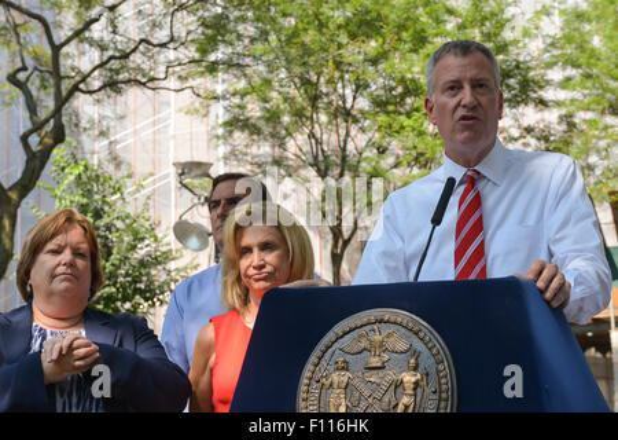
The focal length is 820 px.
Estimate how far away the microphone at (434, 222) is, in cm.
194.6
